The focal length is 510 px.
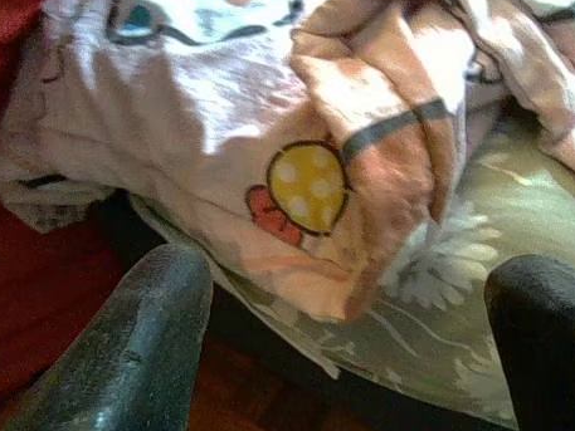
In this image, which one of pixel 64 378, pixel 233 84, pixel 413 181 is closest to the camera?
pixel 64 378

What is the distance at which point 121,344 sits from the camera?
6.6cm

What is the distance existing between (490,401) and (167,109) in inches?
13.54

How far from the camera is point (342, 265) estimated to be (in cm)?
36.2

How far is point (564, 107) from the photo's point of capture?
336mm

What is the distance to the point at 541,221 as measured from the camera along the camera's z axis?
0.33 meters

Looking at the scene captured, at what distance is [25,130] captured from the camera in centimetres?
52.9

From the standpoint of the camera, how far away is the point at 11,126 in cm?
54.5

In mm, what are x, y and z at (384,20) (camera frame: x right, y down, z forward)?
(60, -119, 320)

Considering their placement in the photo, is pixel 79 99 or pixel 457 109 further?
pixel 79 99

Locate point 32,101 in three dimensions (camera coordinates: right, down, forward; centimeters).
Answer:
(-24.3, -10.9, 51.4)

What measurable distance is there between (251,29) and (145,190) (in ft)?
0.55

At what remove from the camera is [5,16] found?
0.51 meters

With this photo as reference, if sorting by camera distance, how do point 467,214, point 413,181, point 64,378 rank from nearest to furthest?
point 64,378 → point 413,181 → point 467,214

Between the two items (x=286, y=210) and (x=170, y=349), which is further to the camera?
(x=286, y=210)

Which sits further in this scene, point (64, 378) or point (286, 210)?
point (286, 210)

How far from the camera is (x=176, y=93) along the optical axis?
40.8 centimetres

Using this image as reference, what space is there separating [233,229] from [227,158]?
0.06 meters

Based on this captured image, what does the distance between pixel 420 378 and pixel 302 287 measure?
14.4cm

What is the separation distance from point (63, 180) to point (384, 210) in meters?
0.41

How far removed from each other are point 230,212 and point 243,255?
3.5cm

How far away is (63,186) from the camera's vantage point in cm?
56.9

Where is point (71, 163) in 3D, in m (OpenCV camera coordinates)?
(-0.195, -0.046, 0.482)
